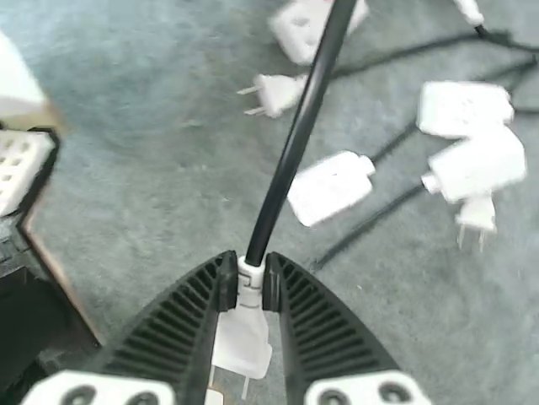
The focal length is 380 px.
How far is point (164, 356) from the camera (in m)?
0.09
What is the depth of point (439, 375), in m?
0.28
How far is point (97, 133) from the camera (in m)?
0.23
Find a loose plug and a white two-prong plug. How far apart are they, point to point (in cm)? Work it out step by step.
Loose plug: pixel (274, 95), depth ≈ 22.6 cm
White two-prong plug: pixel (243, 342), depth ≈ 13.5 cm
Offset in the image plane ≈ 11.4 cm
Depth offset = 22.6 − 13.5 = 9.1 cm
Total distance = √(offset in the image plane² + depth offset²) = √(11.4² + 9.1²) = 14.6 cm
